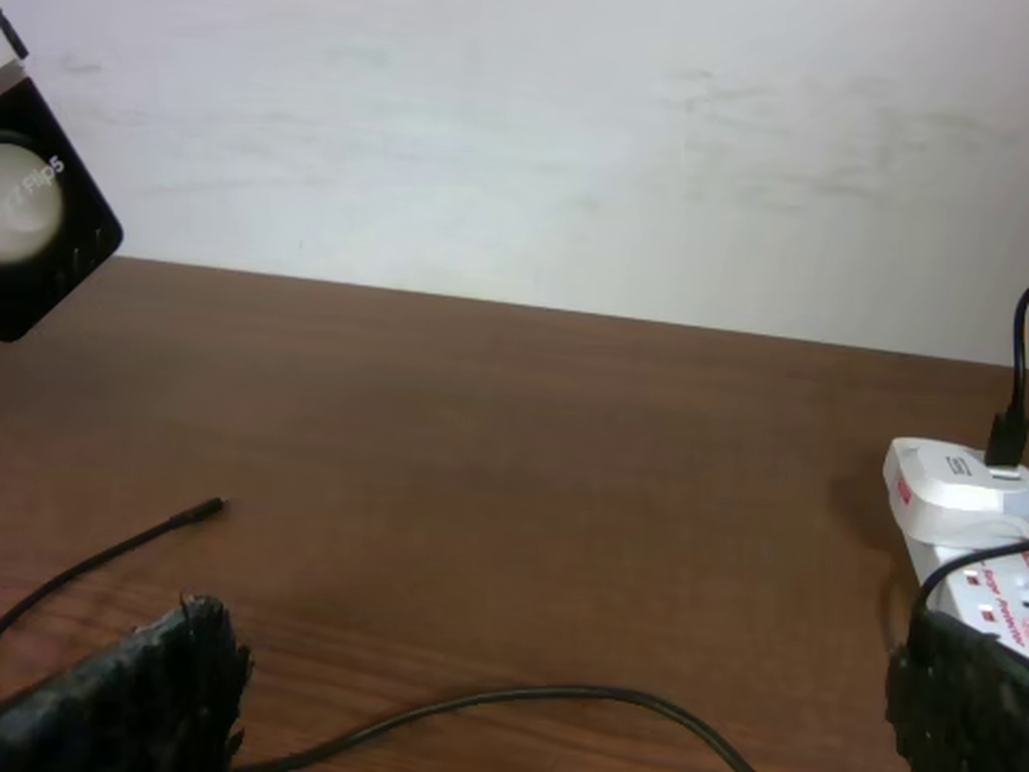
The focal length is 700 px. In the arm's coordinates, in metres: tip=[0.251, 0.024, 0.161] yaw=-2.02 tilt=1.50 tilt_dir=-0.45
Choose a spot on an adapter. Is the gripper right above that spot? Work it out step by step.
Adapter: pixel (967, 483)
Where the gripper would land: below the image
Gap right in the image: about 0.197 m
Gap up in the image: about 0.210 m
Image right, in the arm's axes = (cos(yaw), sin(yaw)) = (cos(-2.02), sin(-2.02)) = (-0.434, -0.901)
Image up, in the arm's axes = (-sin(yaw), cos(yaw)) = (0.901, -0.434)
Move = gap right * image right + gap up * image up = 0.197 * (-0.434, -0.901) + 0.210 * (0.901, -0.434) = (0.104, -0.269) m
New position = tip + move = (0.251, 0.024) + (0.104, -0.269) = (0.355, -0.245) m
Length of the move = sqrt(0.104^2 + (-0.269)^2) = 0.288 m
Lined up (within 0.02 m)? 0.288 >= 0.02, so no
